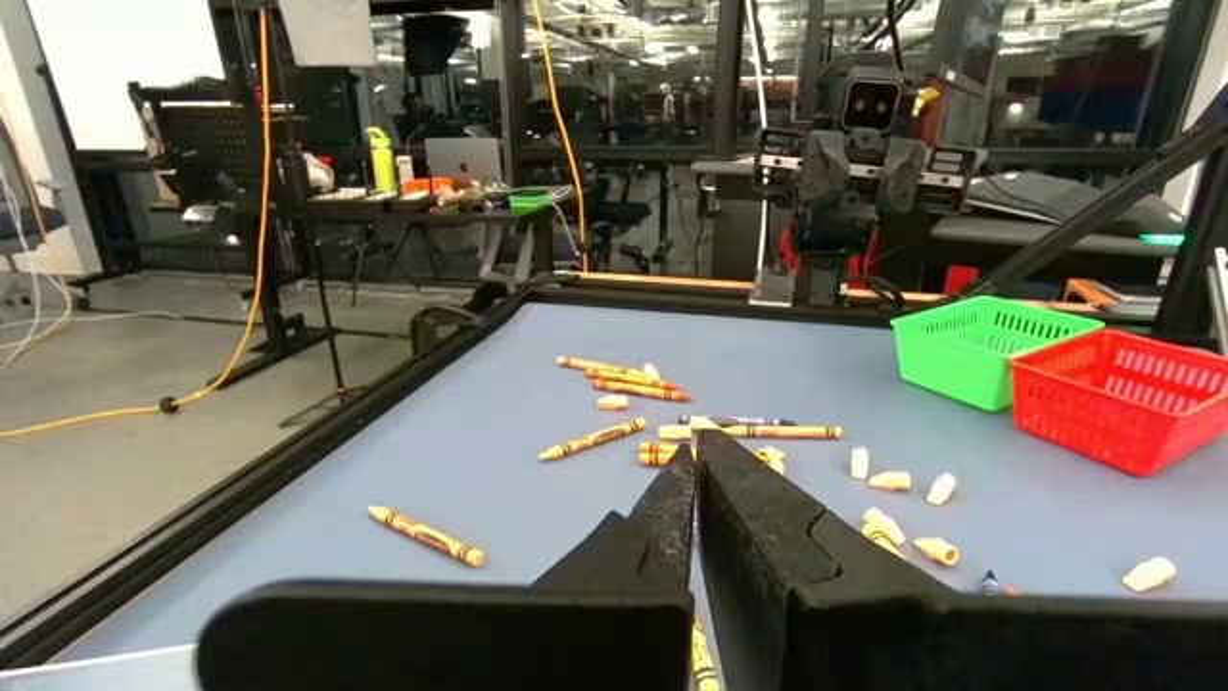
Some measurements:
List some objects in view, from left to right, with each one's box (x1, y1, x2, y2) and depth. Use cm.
1. yellow bottle: [366, 127, 397, 192], 241.3 cm
2. yellow crayon: [368, 507, 485, 568], 34.8 cm
3. silver laptop: [424, 138, 503, 186], 245.4 cm
4. beige crayon piece: [597, 393, 629, 411], 52.9 cm
5. beige crayon piece: [850, 447, 869, 480], 43.8 cm
6. beige crayon piece: [869, 470, 911, 491], 41.4 cm
7. green plastic basket: [890, 296, 1103, 411], 50.9 cm
8. beige crayon piece: [913, 537, 959, 566], 34.6 cm
9. beige crayon piece: [927, 472, 957, 507], 40.1 cm
10. red plastic basket: [1013, 330, 1228, 476], 40.7 cm
11. beige crayon piece: [1122, 557, 1176, 593], 32.7 cm

